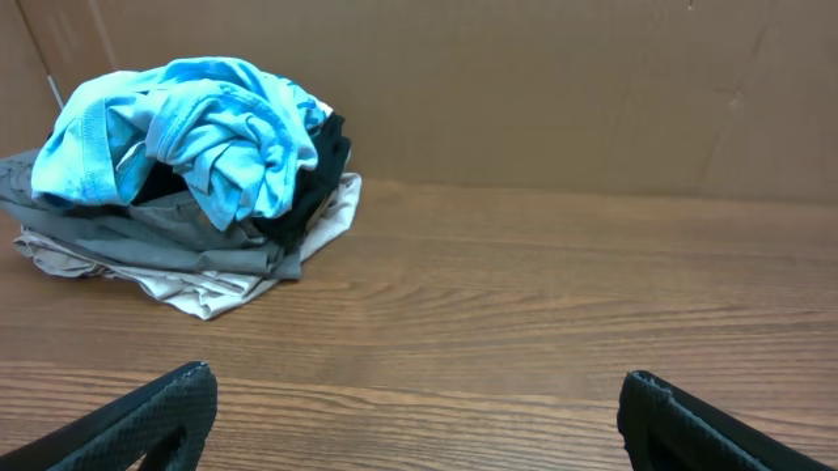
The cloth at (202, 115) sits 0.305m from the gripper's fingertips.
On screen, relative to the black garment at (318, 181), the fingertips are lower.
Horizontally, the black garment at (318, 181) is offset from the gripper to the left.
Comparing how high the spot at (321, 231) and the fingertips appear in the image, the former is higher.
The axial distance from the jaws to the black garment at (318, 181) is 0.321m.
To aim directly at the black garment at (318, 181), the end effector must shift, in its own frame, down.
